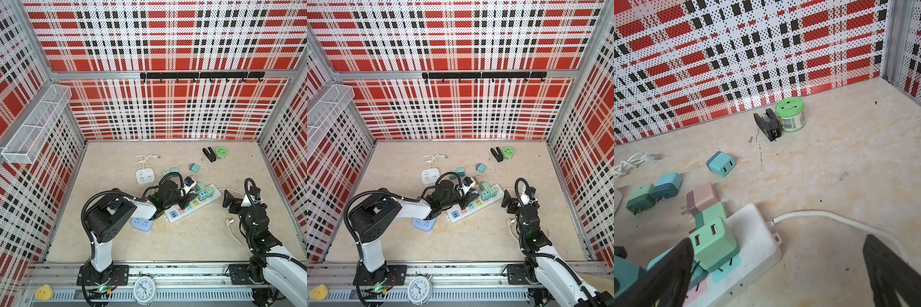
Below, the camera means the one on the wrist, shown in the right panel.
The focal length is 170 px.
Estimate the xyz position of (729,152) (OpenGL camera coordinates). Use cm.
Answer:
(-9.0, 0.4, -42.0)

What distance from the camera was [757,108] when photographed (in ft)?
1.968

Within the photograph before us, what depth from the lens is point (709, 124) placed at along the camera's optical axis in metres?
0.553

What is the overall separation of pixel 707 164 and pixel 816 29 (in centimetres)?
43.9

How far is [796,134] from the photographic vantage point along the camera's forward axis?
1.285 ft

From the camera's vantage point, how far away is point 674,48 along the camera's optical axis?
49.8cm

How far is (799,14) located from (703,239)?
51.9 centimetres

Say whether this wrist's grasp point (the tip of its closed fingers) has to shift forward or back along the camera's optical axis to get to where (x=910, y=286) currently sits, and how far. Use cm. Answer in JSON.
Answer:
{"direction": "back", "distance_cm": 3.3}

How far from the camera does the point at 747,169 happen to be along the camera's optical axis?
35.7 centimetres

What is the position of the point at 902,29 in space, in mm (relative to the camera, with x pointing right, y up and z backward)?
(346, 296, -412)

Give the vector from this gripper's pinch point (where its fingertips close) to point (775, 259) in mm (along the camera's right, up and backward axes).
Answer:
(6, -72, -115)

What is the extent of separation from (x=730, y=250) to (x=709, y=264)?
0.97 inches

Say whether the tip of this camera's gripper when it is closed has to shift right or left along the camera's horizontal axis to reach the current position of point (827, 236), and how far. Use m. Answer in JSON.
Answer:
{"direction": "right", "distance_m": 0.075}

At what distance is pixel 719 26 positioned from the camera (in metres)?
0.465

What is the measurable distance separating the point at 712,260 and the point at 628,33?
0.587 m

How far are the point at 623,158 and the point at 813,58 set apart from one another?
25.55 inches

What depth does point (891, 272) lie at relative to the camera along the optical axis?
0.071 m

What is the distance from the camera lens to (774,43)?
1.601 ft

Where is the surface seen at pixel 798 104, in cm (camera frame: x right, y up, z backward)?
(7.1, 10.3, -38.2)

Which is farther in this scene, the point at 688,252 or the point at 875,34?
the point at 875,34

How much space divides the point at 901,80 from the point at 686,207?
63.2 cm

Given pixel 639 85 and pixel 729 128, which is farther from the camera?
pixel 639 85

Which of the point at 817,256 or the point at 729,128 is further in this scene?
the point at 729,128

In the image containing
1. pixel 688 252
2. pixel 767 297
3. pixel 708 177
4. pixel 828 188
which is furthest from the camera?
pixel 708 177

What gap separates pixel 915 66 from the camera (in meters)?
0.413

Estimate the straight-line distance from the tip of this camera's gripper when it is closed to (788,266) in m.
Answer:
0.144

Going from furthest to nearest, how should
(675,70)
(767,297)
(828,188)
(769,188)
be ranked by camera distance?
(675,70), (769,188), (828,188), (767,297)
